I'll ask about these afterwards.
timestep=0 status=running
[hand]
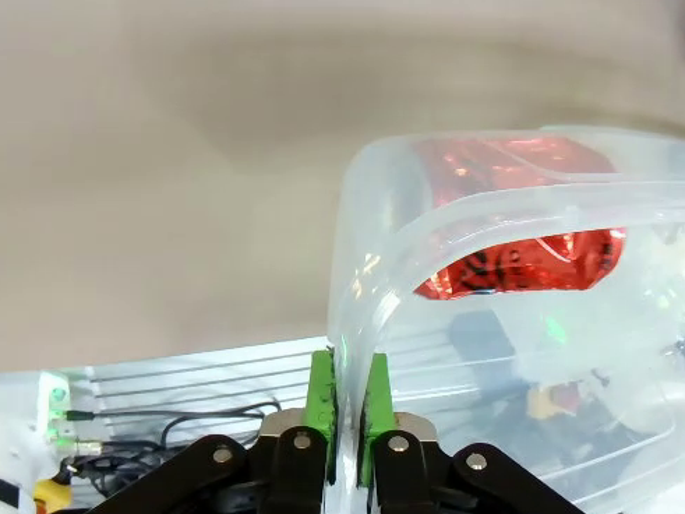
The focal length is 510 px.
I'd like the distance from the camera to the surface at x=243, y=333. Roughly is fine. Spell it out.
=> forty-two centimetres
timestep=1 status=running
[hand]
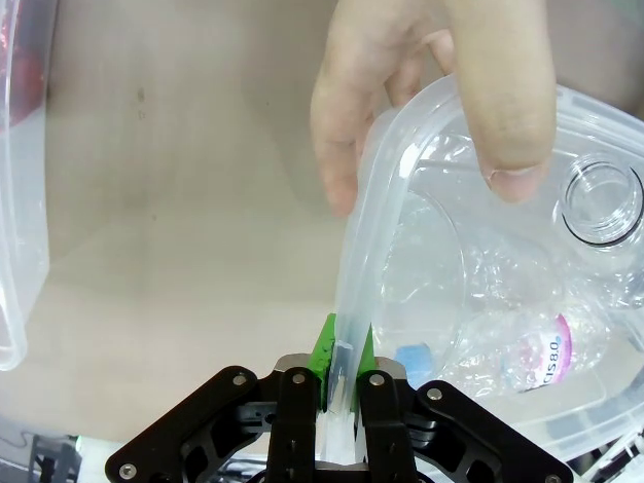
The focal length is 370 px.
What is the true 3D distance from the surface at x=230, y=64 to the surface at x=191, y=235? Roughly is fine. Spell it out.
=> thirteen centimetres
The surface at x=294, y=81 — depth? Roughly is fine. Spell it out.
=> twenty-three centimetres
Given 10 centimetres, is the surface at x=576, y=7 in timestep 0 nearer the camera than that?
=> no
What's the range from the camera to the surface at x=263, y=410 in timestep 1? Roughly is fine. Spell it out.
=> ten centimetres
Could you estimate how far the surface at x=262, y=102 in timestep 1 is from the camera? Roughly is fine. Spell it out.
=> twenty-four centimetres
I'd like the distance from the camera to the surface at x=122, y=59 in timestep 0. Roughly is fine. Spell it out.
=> twenty-six centimetres
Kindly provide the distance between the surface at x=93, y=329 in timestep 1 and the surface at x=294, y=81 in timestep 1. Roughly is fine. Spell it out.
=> twenty-seven centimetres
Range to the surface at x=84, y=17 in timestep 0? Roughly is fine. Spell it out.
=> twenty-four centimetres
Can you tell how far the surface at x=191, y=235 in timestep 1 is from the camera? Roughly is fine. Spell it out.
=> twenty-eight centimetres
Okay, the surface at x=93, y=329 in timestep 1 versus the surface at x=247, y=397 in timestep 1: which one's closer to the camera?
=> the surface at x=247, y=397 in timestep 1
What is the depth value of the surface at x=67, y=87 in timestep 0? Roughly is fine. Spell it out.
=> twenty-five centimetres
